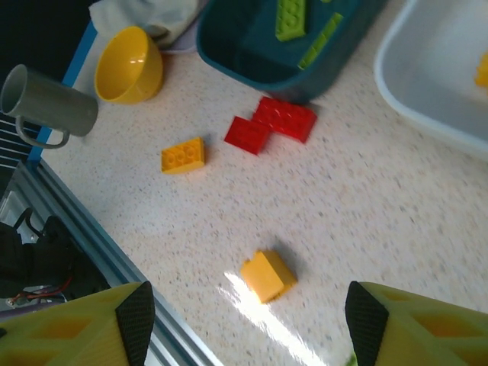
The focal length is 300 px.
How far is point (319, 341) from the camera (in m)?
0.27
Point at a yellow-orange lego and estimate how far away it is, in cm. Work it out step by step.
Pixel: (268, 276)
Edge pixels: (253, 257), (281, 294)
Apparent span = √((281 - 253)² + (294 - 257)²) = 46 px
Physical span ≈ 4.1 cm
Distance from the camera = focal length · physical span / apparent span = 300 · 4.1 / 46 = 26.7 cm
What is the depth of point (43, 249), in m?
0.43
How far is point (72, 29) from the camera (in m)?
0.61
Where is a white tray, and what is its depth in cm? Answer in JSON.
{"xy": [435, 99], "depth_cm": 25.2}
